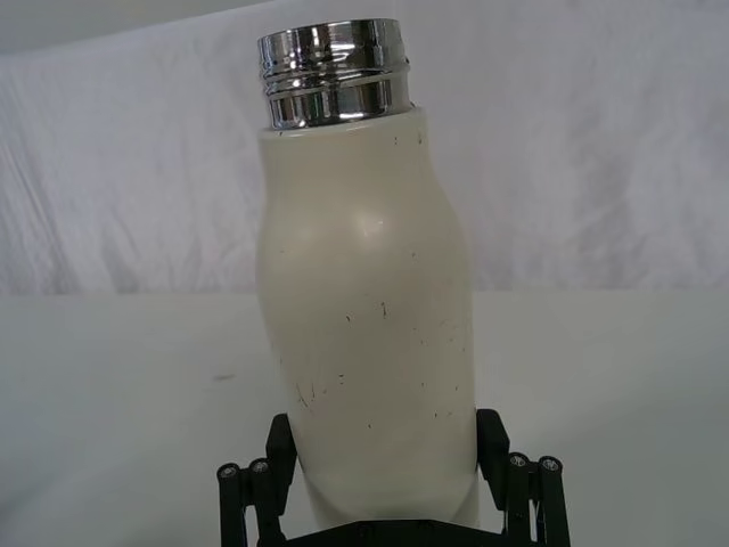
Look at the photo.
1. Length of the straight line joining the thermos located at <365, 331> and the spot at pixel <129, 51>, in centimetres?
roughly 56.3 centimetres
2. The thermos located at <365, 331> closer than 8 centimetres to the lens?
no
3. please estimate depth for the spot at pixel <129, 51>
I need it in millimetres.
Estimated at 521 millimetres.
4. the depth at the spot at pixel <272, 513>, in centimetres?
I'd estimate 13.7 centimetres.
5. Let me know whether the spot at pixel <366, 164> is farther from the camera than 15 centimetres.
no
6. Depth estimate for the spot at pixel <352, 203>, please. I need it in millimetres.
Estimated at 115 millimetres.
